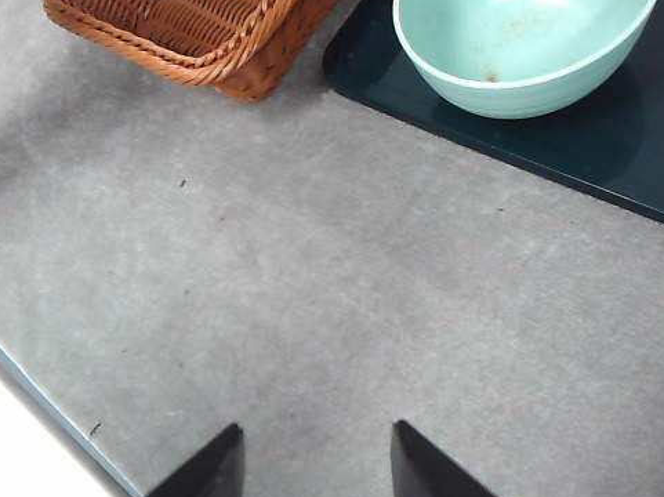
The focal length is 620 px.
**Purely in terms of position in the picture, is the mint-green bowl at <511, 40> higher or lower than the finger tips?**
The mint-green bowl at <511, 40> is higher in the picture.

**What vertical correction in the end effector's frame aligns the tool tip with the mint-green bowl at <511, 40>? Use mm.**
It's 77mm up.

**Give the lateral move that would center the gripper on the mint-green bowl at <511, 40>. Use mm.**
Something like 108mm to the right.

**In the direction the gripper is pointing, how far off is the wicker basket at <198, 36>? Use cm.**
36.0cm from the fingertips.

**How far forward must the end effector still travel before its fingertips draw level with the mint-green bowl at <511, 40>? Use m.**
Around 0.268m to go.

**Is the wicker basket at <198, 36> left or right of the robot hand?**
Pretty sure it's left.

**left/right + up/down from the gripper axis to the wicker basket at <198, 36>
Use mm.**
Move the gripper 80mm to the left and 81mm up.

